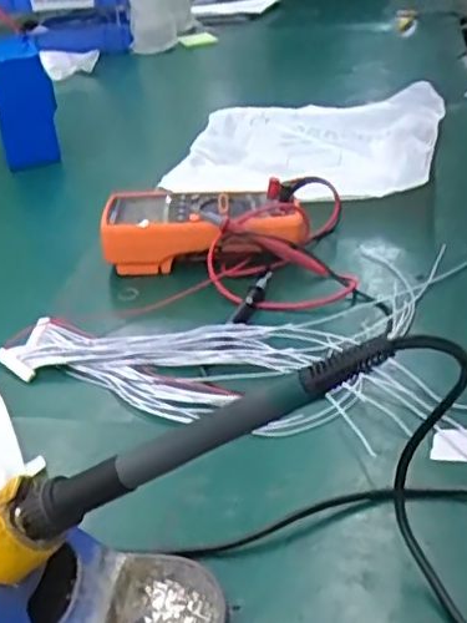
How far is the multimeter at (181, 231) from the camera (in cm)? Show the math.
Opposite edges: (100, 237), (310, 224)
Physical span: about 19.7 cm
Span in pixels = sqrt((310 - 100)^2 + (237 - 224)^2) = 210 px
Focal length: about 760 px
Distance = focal length * physical span / span in pixels = 760 * 19.7 / 210 = 71.3 cm
